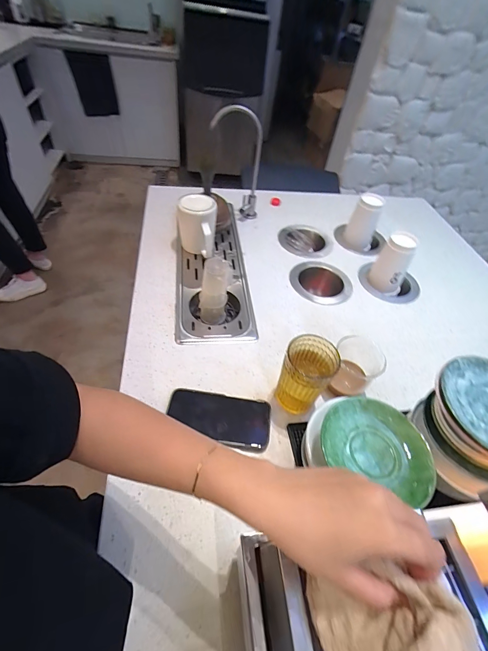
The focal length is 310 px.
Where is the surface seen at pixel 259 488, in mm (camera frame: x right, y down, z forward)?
(11, 117, 224)

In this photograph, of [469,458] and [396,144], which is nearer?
[469,458]

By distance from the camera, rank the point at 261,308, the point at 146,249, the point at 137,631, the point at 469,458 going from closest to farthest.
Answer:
the point at 137,631
the point at 469,458
the point at 261,308
the point at 146,249

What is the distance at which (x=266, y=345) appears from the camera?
23.82 inches

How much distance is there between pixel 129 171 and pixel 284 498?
2.598 meters

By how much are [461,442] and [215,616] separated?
35.4 cm

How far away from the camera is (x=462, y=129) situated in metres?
1.462

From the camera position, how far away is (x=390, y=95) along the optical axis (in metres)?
1.306

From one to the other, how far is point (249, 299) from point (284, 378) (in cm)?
25.5

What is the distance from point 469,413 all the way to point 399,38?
1.461 metres

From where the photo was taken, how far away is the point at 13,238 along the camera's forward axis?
1.473 meters

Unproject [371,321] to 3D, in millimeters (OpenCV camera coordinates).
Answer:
(274, -9, 671)

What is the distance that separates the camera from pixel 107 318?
4.919ft

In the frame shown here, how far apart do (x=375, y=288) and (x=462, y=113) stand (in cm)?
128.9

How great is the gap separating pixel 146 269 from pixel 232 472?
0.562 meters

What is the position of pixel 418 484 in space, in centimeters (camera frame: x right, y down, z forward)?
(21.1, 19.3, 37.6)

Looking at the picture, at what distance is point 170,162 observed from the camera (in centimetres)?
238.5

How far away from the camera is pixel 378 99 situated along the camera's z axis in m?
1.310

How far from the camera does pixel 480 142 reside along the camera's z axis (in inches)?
58.90

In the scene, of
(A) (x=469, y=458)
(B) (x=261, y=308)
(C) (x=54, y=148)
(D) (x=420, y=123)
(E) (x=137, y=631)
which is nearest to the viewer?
(E) (x=137, y=631)

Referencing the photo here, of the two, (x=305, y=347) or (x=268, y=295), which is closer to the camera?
(x=305, y=347)

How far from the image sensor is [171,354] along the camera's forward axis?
56.5 cm

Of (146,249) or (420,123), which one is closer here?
(146,249)
